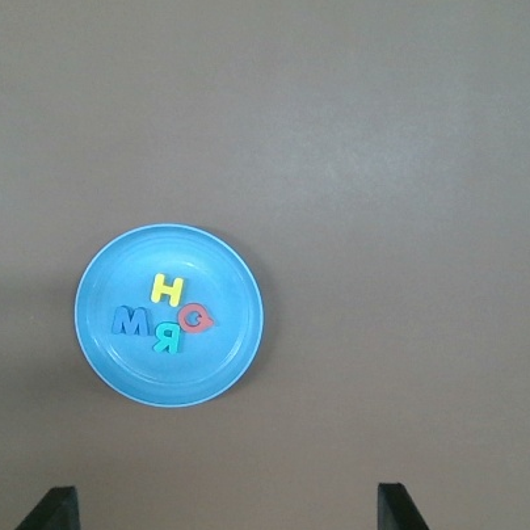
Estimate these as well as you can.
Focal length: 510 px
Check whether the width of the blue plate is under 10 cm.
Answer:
no
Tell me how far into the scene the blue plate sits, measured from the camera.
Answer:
55.0 cm
